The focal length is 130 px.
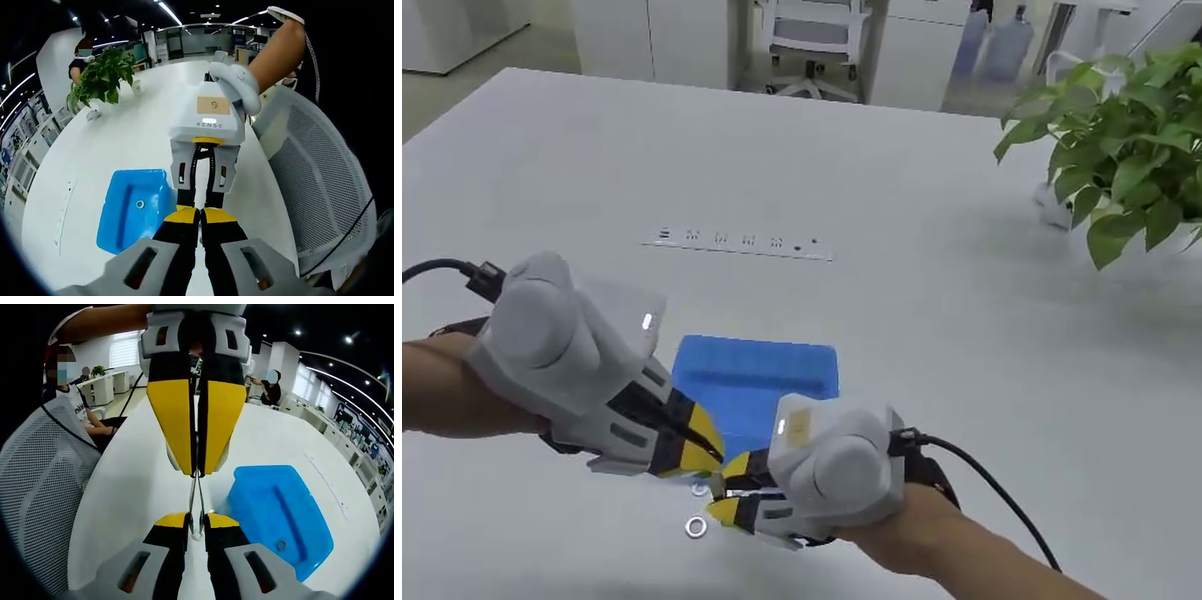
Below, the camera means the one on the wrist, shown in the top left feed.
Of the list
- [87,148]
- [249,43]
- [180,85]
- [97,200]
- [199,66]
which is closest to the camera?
[97,200]

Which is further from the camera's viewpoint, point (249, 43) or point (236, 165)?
point (249, 43)

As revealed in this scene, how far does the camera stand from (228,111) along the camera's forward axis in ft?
0.31

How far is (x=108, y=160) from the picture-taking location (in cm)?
33.9

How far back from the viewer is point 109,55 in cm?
41.1

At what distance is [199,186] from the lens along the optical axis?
265 mm

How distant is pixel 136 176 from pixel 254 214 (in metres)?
0.24

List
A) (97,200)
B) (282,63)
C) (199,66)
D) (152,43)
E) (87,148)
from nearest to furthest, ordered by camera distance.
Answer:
1. (282,63)
2. (97,200)
3. (87,148)
4. (199,66)
5. (152,43)

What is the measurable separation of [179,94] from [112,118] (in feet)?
1.15

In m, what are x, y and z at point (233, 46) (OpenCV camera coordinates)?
(1.685, -4.791, 4.774)

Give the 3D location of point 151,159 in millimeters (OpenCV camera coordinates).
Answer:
(-117, 31, 327)

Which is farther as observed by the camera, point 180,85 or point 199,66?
point 199,66

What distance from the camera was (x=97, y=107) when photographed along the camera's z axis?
57.2 centimetres

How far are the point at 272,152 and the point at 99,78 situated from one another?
687mm

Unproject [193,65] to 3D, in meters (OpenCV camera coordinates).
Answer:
(-0.038, -0.831, 1.158)

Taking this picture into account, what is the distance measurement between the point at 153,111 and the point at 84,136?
36.8 cm

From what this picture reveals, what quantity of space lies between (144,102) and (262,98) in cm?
228.5

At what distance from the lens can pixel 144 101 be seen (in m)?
0.60

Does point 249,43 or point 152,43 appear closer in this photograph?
point 249,43

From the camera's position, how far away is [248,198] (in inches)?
9.19

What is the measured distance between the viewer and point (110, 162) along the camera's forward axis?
33.3cm

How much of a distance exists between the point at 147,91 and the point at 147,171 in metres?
0.65

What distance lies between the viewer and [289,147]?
0.28m
